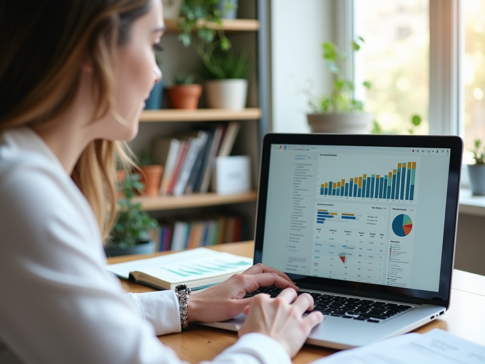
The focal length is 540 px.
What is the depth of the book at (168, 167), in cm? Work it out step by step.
Endpoints: (165, 138), (165, 194)
Physical span: about 24.4 cm
Apparent span = 194 - 138 = 56 px
Distance from the camera = focal length * physical span / apparent span = 540 * 24.4 / 56 = 235.3 cm
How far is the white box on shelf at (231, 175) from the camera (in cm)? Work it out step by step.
Endpoints: (212, 175), (251, 175)
Physical span: about 17.9 cm
Apparent span = 251 - 212 = 39 px
Distance from the camera = focal length * physical span / apparent span = 540 * 17.9 / 39 = 247.8 cm
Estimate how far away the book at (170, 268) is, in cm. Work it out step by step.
Endpoints: (106, 267), (252, 259)
Physical span: about 33.7 cm
Apparent span = sqrt((252 - 106)^2 + (267 - 259)^2) = 146 px
Distance from the camera = focal length * physical span / apparent span = 540 * 33.7 / 146 = 124.6 cm
